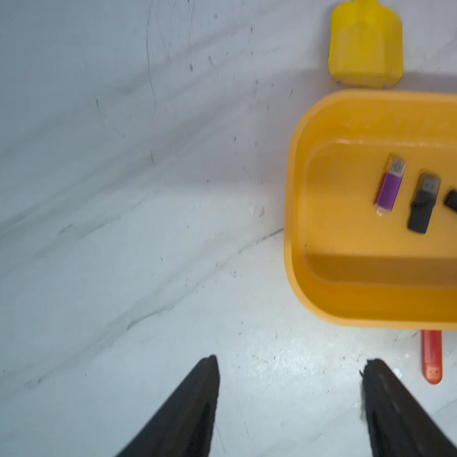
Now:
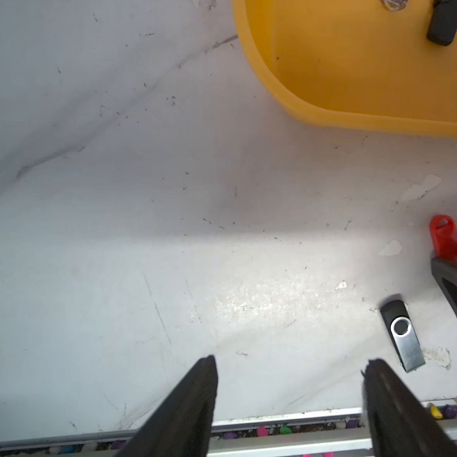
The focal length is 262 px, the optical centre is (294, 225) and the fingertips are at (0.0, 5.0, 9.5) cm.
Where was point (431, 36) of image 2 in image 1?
[411, 228]
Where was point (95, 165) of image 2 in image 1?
[180, 319]
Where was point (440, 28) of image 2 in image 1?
[417, 223]
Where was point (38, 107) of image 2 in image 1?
[145, 282]
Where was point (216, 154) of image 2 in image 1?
[262, 309]
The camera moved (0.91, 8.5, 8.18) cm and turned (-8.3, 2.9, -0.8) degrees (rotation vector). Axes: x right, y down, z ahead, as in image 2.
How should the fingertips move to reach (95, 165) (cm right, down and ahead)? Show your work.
Same point in image 1: (180, 319)
Lens distortion: small, but non-square pixels can throw off triangulation
Depth by eye ≈ 17.7 cm
Right of the camera ≈ -13.5 cm
Down from the camera ≈ -3.8 cm
Offset = (right, down, depth) - fingertips = (-13.5, -3.8, 17.7) - (0.0, 5.0, 9.5) = (-13.5, -8.8, 8.2) cm
Between the fingers? no
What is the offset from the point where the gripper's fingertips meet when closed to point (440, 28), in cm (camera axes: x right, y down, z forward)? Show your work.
Same point in image 1: (417, 223)
Lens distortion: small
Corrected for the turn = (417, 223) rotated by (8.3, -2.9, 0.8) degrees = (403, 187)
Parallax in y = 187 - 28 = 159 px
Pixels from centre = 187 - 225 = -38 px
Depth = (focal length * move down - pixels from centre * move ahead) / parallax = (262 * 8.5 - (-38) * 8.18) / 159 = (2227 - (-310.84)) / 159 = 2537.84 / 159 = 16.0 cm
Right of the camera ≈ 9.0 cm
Down from the camera ≈ -11.3 cm
Offset = (right, down, depth) - fingertips = (9.0, -11.3, 16.0) - (0.0, 5.0, 9.5) = (9.0, -16.3, 6.5) cm
Between the fingers? no
